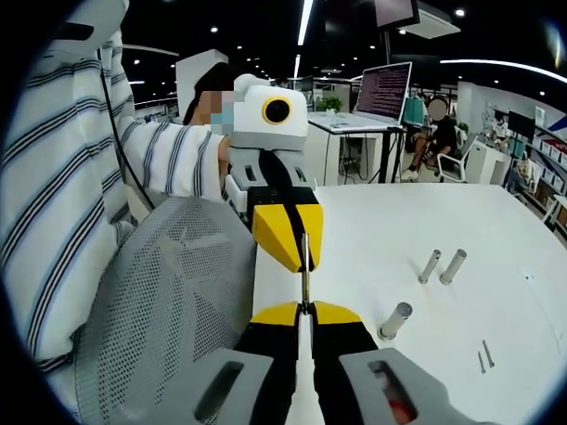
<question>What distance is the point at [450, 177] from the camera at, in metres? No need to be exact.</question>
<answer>1.47 m</answer>
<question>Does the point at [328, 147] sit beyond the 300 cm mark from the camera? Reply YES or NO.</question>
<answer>NO</answer>
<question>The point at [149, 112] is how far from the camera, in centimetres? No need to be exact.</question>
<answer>393 cm</answer>
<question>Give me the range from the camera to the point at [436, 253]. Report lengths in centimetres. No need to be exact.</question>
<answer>21 cm</answer>
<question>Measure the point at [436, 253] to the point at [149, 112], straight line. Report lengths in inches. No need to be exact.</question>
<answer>239 in</answer>
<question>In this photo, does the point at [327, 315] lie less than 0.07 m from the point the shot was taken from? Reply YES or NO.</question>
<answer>NO</answer>
